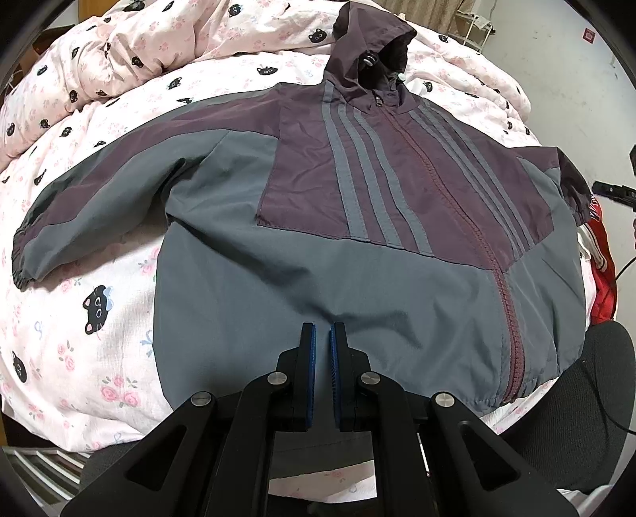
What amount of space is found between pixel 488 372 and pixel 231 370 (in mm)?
135

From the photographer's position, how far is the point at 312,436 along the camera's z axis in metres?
0.092

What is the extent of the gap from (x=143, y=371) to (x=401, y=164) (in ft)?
0.748

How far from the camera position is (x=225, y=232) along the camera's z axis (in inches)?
4.45

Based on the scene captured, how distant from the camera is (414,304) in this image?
4.49 inches

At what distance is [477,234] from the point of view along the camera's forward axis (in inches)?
5.80

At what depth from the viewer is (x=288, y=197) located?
5.33 inches

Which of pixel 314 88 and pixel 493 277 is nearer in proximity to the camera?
pixel 493 277

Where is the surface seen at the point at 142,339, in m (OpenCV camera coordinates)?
(-0.095, 0.038, 0.101)

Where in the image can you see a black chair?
(588,398)

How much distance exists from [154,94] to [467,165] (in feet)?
1.518

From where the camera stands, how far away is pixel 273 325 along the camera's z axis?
0.108 metres

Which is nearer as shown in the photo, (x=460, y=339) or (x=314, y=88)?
(x=460, y=339)

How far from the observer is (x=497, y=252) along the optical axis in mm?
144

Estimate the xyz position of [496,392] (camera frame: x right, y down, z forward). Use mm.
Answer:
(101, 71, 98)

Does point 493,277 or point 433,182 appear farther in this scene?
point 433,182

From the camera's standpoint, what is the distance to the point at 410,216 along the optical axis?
144 millimetres

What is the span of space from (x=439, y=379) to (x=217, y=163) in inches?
6.71
